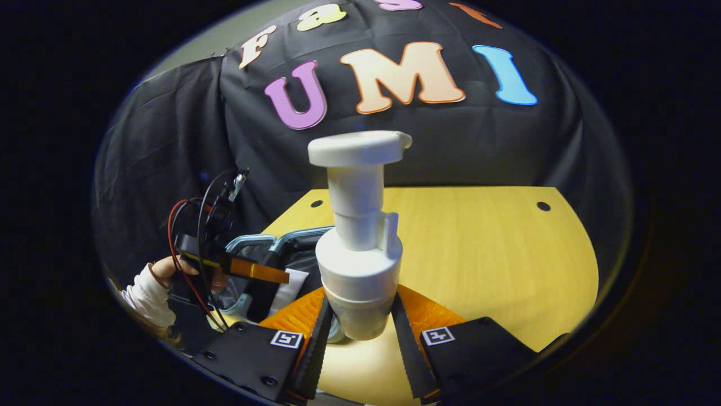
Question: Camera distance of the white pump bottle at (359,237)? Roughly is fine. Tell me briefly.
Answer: The camera is 8 cm from the white pump bottle at (359,237).

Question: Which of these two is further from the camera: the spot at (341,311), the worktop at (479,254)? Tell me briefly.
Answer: Looks like the worktop at (479,254).

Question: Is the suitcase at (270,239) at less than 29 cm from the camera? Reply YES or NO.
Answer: NO

